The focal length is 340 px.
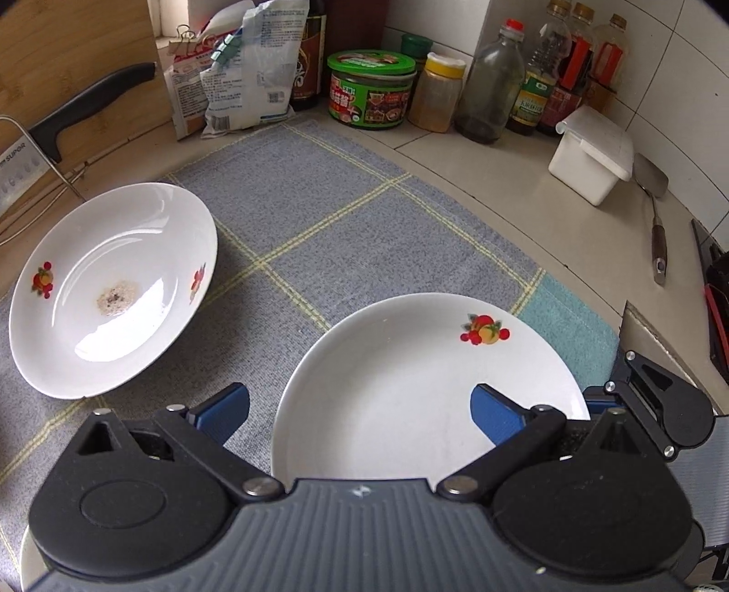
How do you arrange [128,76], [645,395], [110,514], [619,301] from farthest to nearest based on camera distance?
[619,301], [128,76], [645,395], [110,514]

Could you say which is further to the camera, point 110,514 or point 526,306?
point 526,306

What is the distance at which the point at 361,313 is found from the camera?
179 mm

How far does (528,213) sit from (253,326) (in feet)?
0.938

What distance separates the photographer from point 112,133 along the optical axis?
0.218 meters

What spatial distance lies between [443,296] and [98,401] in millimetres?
225

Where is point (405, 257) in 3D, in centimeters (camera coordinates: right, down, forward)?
(3.3, -3.7, 25.1)

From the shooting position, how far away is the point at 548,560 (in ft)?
0.115

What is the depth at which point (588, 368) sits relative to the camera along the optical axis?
21.7 centimetres

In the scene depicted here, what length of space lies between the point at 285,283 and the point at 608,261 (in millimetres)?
330

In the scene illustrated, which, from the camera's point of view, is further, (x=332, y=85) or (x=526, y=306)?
(x=332, y=85)

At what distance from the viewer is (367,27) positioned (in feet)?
1.084

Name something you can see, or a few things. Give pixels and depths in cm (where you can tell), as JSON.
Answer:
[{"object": "green-lidded jar", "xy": [369, 89], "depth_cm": 30.9}, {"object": "white box", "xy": [592, 155], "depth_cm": 29.9}, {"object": "spatula", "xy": [656, 228]}]

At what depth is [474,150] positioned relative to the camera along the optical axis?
36.7 cm

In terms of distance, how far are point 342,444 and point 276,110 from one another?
33.4cm

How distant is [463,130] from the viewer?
0.377 meters

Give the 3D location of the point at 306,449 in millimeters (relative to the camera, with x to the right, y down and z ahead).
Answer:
(-26, 68, 149)

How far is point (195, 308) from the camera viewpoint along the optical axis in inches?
6.63
